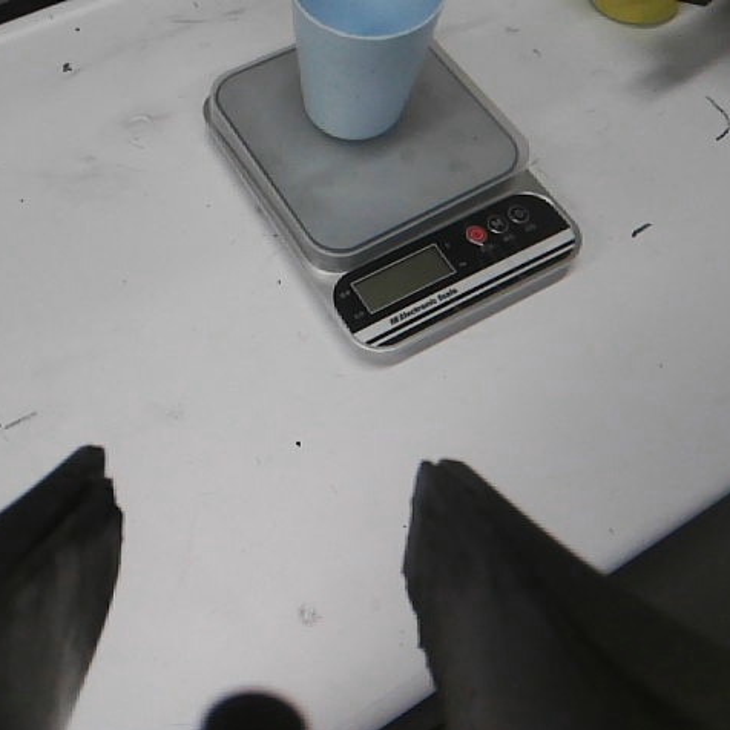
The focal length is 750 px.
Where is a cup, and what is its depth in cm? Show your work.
Location: (359, 46)
Endpoints: (299, 69), (417, 69)
Size in the image = 417 - 299 = 118 px
Real size: about 6.0 cm
Depth = focal length * real size / size in the image = 750 * 6.0 / 118 = 38.1 cm
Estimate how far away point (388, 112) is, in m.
0.405
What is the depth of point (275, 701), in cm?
32.7
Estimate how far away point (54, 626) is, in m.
0.090
